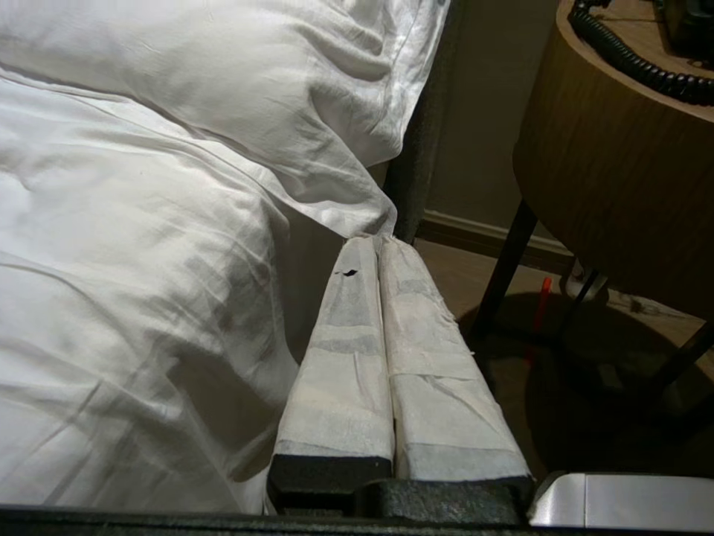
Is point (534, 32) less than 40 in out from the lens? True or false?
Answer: true
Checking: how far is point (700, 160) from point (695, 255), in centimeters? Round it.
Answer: 8 cm
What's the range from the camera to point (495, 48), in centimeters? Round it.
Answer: 80 cm
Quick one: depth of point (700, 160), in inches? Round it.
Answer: 14 in
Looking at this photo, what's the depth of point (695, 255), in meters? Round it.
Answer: 0.39 m
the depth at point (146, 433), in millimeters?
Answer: 236 mm
